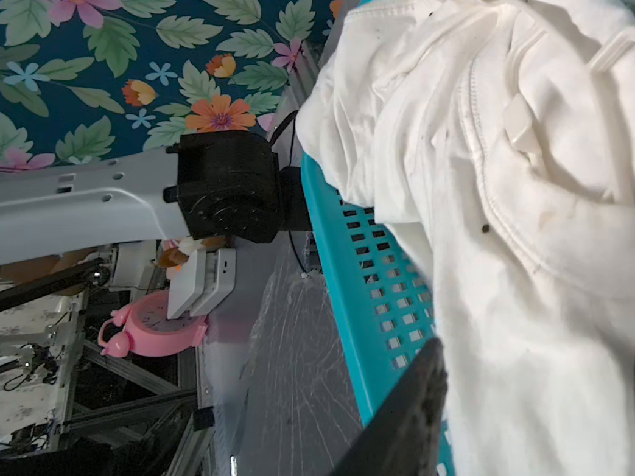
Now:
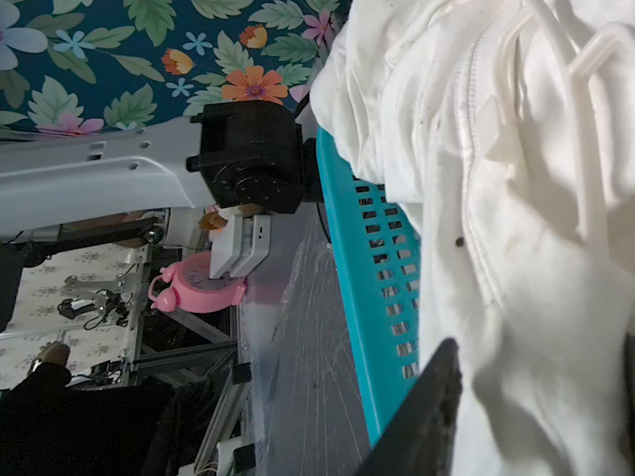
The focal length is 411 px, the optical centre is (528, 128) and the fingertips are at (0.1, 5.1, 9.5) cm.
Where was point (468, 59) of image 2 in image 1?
[467, 75]
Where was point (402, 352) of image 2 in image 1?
[396, 364]
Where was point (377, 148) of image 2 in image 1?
[367, 172]
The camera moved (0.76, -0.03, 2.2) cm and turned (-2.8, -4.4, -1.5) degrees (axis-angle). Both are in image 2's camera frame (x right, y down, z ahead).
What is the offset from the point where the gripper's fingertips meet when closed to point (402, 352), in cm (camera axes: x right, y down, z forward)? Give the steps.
In image 1: (396, 364)
Lens distortion: small
Corrected for the turn = (396, 364) rotated by (2.8, 4.4, 1.5) degrees = (427, 330)
Disparity in x = 427 - 402 = 25 px
Pixels from centre = 427 - 528 = -101 px
Depth = (focal length * move right - pixels from centre * move ahead) / disparity = (411 * 0.76 - (-101) * 2.2) / 25 = (312.36 - (-222.2)) / 25 = 534.56 / 25 = 21.4 cm
Right of the camera: about -6.7 cm
Down from the camera: about 11.0 cm
From the fingertips = (right, down, depth) - fingertips = (-6.7, 11.0, 21.4) - (0.1, 5.1, 9.5) = (-6.8, 5.9, 11.9) cm
Between the fingers? no
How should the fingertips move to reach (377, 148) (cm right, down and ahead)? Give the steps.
In image 1: (367, 172)
Lens distortion: small
Corrected for the turn = (367, 172) rotated by (2.8, 4.4, 1.5) degrees = (402, 147)
Disparity in x = 402 - 377 = 25 px
Pixels from centre = 402 - 528 = -126 px
Depth = (focal length * move right - pixels from centre * move ahead) / disparity = (411 * 0.76 - (-126) * 2.2) / 25 = (312.36 - (-277.2)) / 25 = 589.56 / 25 = 23.6 cm
Right of the camera = (x - centre x) * depth / focal length = (377 - 528) * 23.6 / 411 = -8.7 cm
Down from the camera = (y - centre y) * depth / focal length = (148 - 128) * 23.6 / 411 = 1.1 cm
From the fingertips = (right, down, depth) - fingertips = (-8.7, 1.1, 23.6) - (0.1, 5.1, 9.5) = (-8.8, -4.0, 14.1) cm
Between the fingers? no
